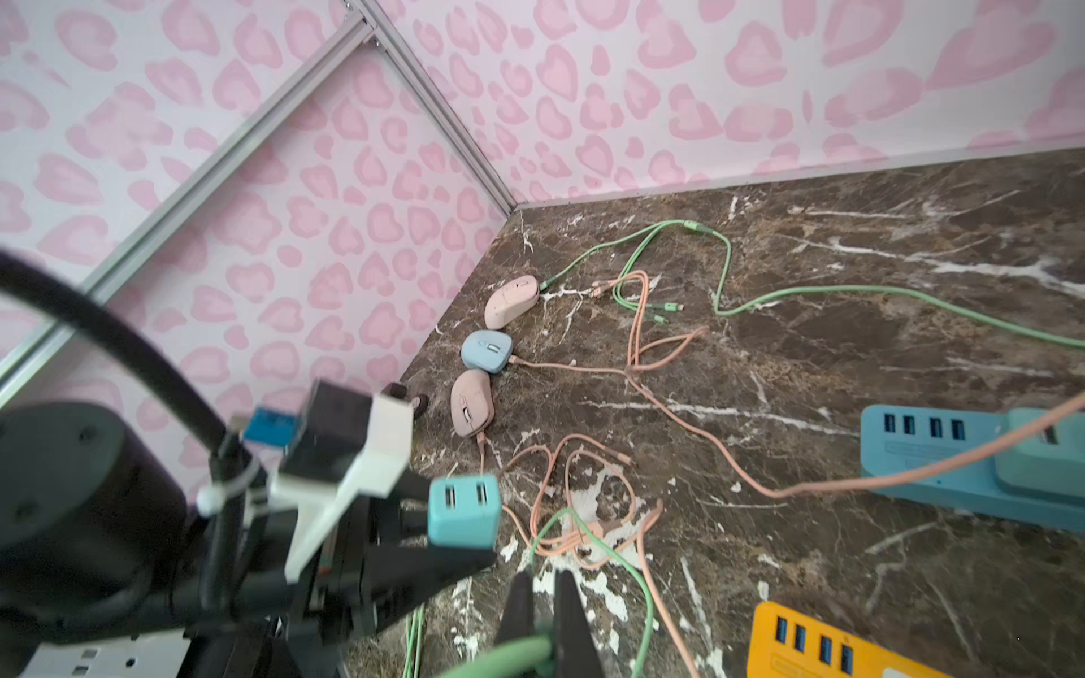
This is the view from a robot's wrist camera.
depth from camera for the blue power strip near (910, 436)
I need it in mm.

Around 247 millimetres.

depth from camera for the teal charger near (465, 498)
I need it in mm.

Around 217 millimetres.

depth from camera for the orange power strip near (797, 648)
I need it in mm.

Around 227 millimetres.

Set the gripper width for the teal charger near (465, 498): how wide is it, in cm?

I'd say 4.0 centimetres.

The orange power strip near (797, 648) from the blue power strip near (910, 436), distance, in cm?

That's roughly 14.5 centimetres.

